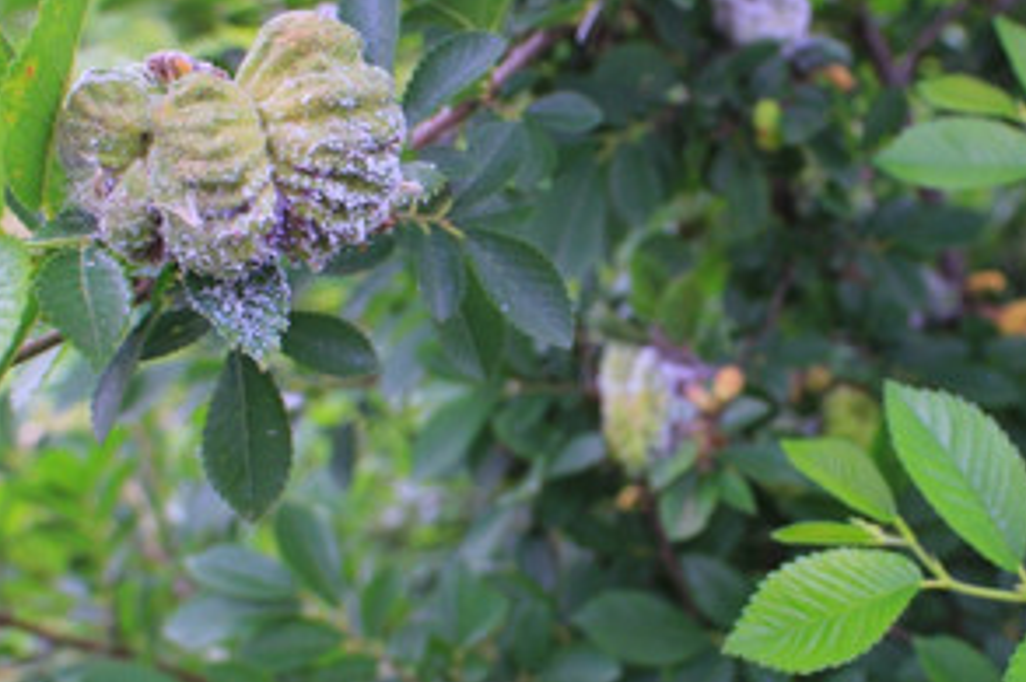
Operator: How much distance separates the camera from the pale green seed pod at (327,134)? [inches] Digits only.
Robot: 6.9
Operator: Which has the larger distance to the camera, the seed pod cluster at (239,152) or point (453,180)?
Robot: point (453,180)
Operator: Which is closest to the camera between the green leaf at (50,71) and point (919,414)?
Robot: green leaf at (50,71)
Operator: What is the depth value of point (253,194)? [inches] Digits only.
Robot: 6.7
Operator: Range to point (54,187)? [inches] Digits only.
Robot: 6.8
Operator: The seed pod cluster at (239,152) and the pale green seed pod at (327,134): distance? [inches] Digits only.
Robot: 0.4
